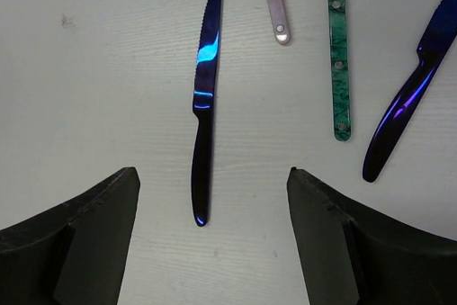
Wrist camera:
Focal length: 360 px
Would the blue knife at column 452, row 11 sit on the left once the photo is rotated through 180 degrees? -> Yes.
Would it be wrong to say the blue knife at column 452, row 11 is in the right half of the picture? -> No.
